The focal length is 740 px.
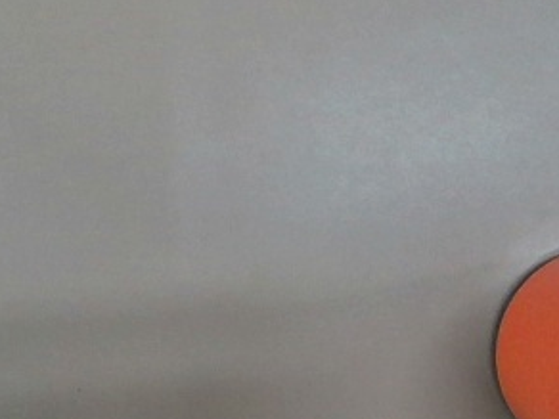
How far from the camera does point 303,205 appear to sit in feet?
2.112

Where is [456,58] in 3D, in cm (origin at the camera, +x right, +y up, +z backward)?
(15.2, 13.0, -63.9)

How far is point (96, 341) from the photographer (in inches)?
25.59

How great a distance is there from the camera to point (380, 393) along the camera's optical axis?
642 mm

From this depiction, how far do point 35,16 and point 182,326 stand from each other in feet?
0.980

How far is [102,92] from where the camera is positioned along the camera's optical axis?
0.649 meters

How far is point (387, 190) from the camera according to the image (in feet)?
2.104

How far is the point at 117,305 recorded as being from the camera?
64.9 cm

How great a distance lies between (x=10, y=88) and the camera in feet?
2.138

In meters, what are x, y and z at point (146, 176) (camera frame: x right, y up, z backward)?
(-0.115, 0.028, -0.648)

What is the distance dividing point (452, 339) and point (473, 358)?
0.025 metres

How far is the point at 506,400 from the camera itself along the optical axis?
629 mm

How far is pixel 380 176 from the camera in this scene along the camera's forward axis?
2.105ft

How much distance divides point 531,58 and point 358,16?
152mm

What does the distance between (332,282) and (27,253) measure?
0.879 ft

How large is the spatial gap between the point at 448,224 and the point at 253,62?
0.720 ft

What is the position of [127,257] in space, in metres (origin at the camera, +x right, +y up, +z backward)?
(-0.133, -0.042, -0.649)

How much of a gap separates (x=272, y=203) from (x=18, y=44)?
0.261 m
